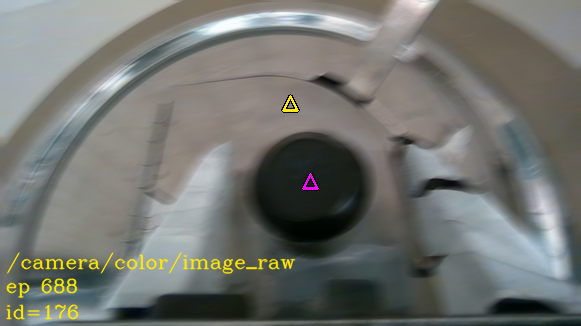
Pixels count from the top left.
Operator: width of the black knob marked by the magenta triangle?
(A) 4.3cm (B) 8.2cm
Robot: A
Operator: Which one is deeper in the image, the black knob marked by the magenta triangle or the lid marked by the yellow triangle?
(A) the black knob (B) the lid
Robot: B
